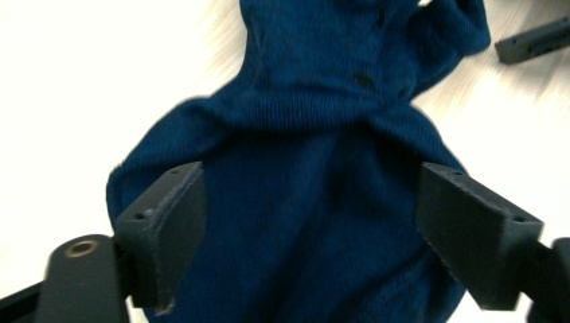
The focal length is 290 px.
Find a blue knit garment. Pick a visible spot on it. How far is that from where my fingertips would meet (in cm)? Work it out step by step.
Where the fingertips would meet: at (309, 181), depth ~ 11.4 cm
Blue knit garment: at (309, 137), depth ~ 19.1 cm
Ahead = object depth - fingertip depth = 19.1 - 11.4 = 7.7 cm
Right of the fingertips ~ 0.7 cm
Down from the fingertips ~ -2.3 cm
Straight-line distance = sqrt(ahead**2 + right**2 + down**2) = sqrt(7.7**2 + 0.7**2 + (-2.3)**2) = 8.1 cm
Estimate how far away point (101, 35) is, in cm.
23.4
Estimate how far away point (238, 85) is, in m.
0.210
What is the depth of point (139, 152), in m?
0.188
